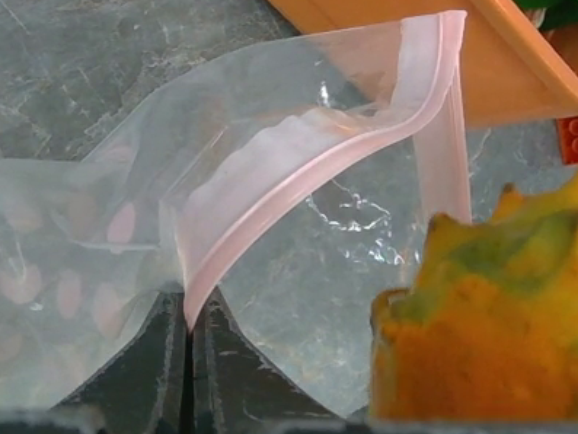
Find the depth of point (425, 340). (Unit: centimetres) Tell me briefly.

It's about 11.6 cm away.

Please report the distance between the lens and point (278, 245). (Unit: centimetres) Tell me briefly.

I'd estimate 43.3 cm.

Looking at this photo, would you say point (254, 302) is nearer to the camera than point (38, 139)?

no

